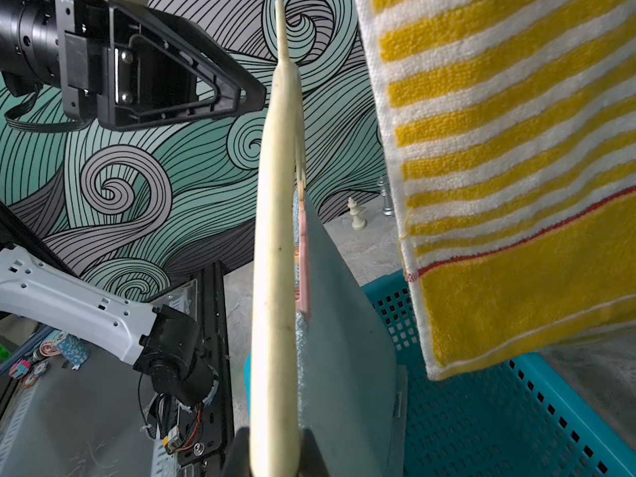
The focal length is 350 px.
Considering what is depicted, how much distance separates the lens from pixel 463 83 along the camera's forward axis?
15.2cm

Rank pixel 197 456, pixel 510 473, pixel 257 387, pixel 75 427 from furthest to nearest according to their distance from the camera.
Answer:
1. pixel 75 427
2. pixel 197 456
3. pixel 510 473
4. pixel 257 387

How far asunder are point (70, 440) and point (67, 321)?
30.1cm

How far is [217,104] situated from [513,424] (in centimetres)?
37.9

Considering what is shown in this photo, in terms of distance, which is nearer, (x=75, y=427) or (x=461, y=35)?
(x=461, y=35)

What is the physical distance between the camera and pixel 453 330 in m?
0.228

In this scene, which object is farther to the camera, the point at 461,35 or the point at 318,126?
the point at 318,126

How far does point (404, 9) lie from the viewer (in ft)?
0.458

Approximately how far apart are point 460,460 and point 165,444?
371mm

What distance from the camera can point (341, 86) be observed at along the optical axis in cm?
66.0

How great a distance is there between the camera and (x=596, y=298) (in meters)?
0.241

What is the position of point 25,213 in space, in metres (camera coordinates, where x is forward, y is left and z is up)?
(0.581, 0.551, 0.045)

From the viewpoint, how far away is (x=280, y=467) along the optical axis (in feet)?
0.234

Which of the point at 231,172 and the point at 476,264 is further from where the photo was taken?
the point at 231,172

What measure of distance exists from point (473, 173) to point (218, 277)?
0.628m

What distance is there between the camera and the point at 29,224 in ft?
1.941

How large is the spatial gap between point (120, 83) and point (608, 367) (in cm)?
49.9

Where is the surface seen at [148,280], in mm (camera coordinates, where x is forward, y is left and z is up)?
(727, 381, -88)

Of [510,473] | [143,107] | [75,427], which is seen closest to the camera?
[143,107]

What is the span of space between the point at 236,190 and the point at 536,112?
595 mm

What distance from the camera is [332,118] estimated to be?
0.682m

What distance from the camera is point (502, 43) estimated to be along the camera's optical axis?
147mm

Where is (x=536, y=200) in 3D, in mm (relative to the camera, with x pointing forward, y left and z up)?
(191, -106, 17)
